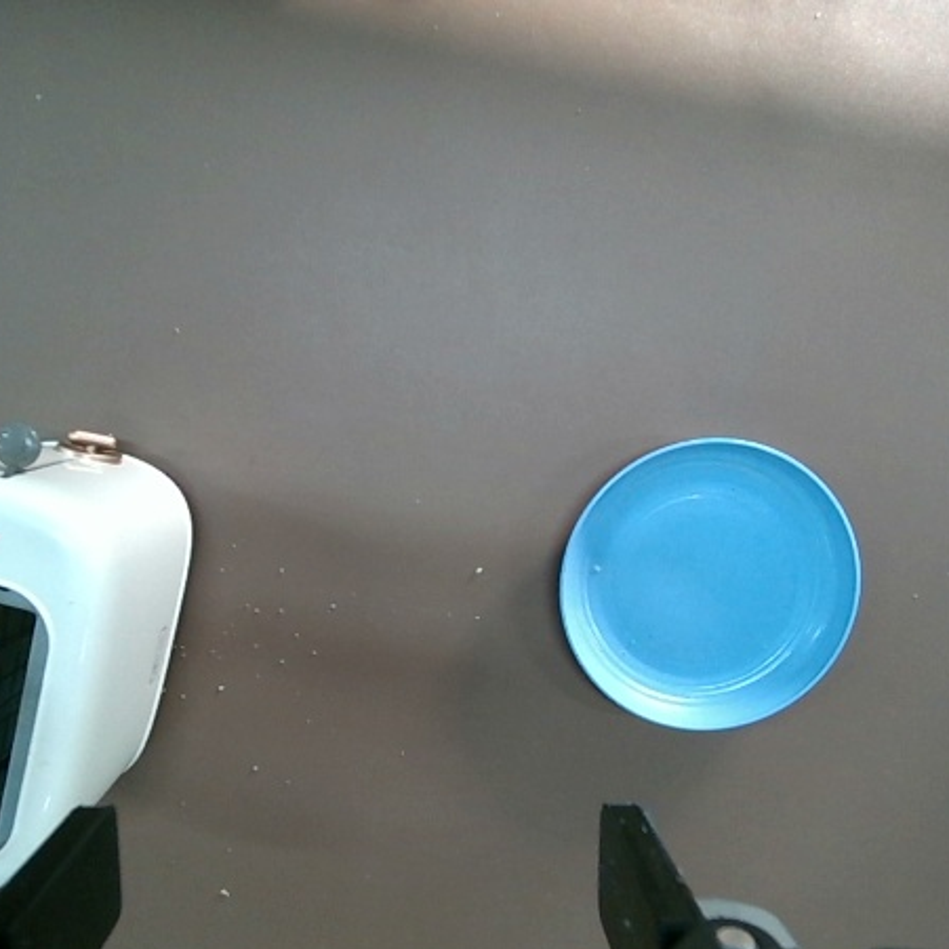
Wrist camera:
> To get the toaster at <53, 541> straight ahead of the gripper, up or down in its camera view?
Up.
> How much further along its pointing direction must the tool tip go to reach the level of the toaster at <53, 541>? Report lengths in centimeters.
Roughly 23 centimeters.
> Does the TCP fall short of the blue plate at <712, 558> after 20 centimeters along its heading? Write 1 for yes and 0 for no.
1
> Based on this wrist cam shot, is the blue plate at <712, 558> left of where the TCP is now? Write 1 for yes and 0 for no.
0
